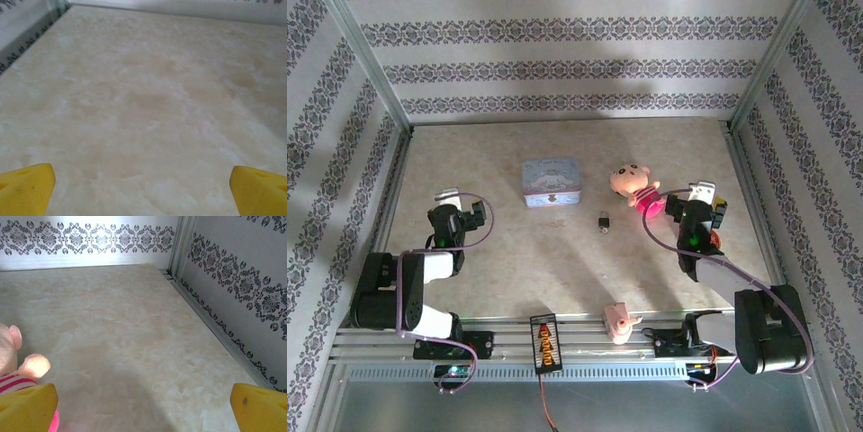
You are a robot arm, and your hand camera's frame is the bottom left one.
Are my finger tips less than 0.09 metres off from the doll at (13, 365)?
No
